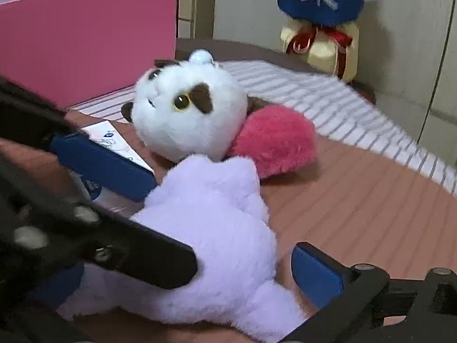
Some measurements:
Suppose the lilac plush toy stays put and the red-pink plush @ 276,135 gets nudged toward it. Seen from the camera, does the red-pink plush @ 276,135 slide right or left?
left
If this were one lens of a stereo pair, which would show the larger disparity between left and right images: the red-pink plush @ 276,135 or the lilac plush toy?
the lilac plush toy
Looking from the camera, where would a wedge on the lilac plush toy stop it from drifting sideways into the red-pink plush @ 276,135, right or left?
right
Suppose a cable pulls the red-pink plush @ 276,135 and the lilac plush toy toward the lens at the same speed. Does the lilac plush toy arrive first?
yes
